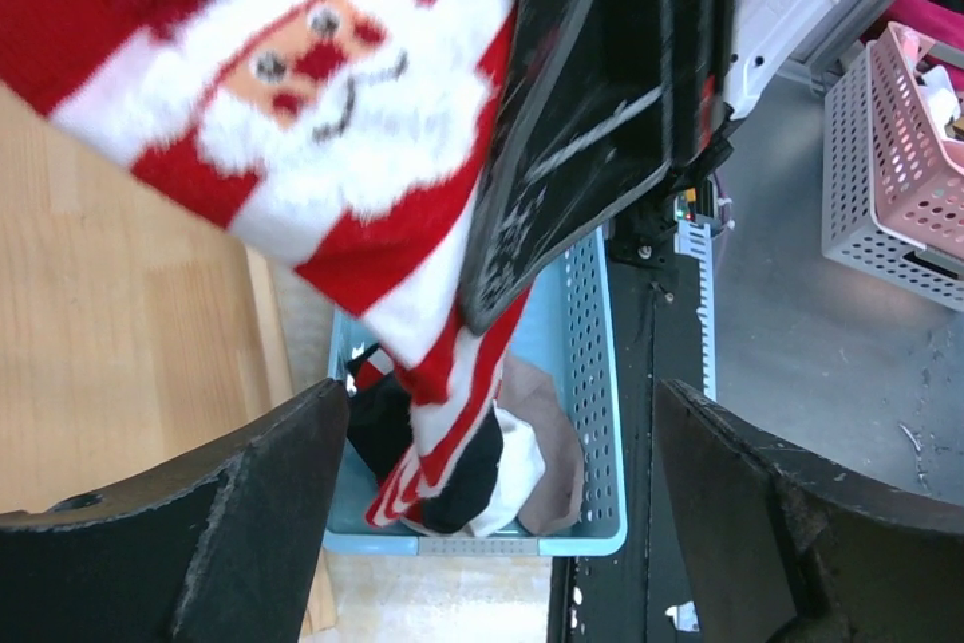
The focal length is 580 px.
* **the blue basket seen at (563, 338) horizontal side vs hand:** right
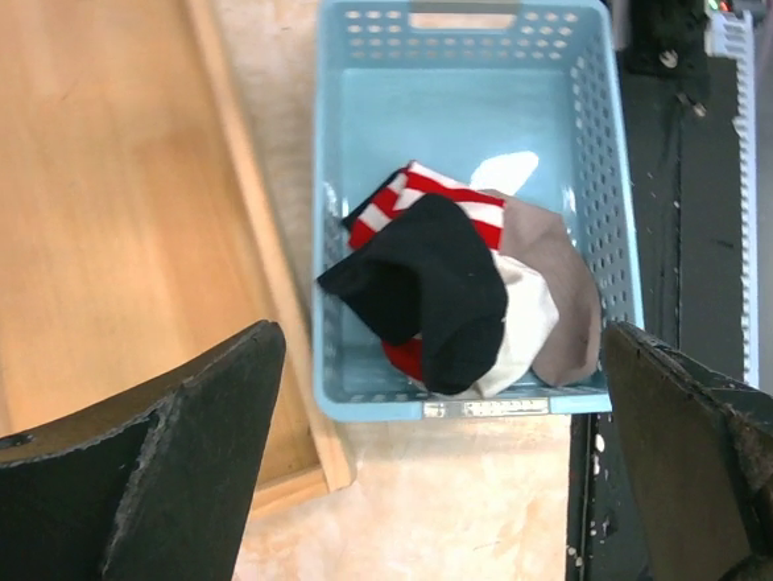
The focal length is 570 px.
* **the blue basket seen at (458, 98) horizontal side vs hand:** right
